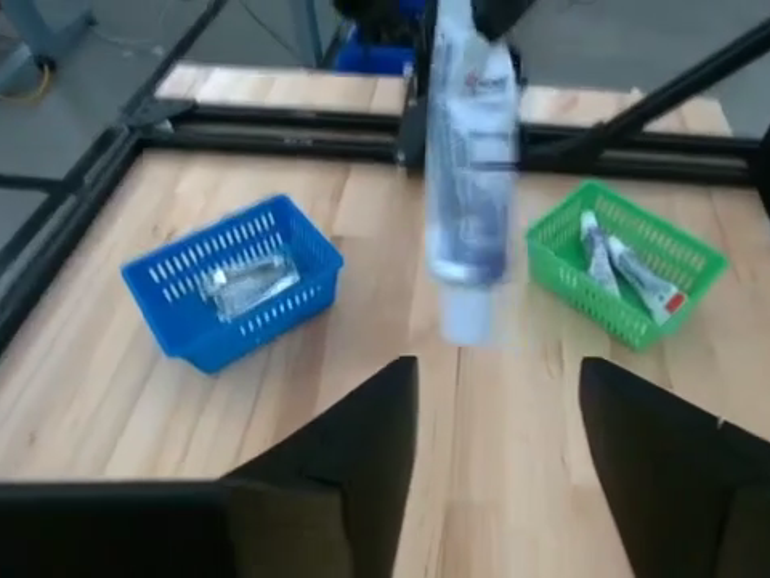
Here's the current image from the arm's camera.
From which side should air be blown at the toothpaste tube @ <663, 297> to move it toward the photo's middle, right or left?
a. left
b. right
b. right
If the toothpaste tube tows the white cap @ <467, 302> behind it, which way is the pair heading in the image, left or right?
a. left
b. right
b. right
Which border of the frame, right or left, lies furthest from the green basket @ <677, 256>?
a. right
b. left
b. left
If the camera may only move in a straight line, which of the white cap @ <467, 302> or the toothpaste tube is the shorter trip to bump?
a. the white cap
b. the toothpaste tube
a. the white cap
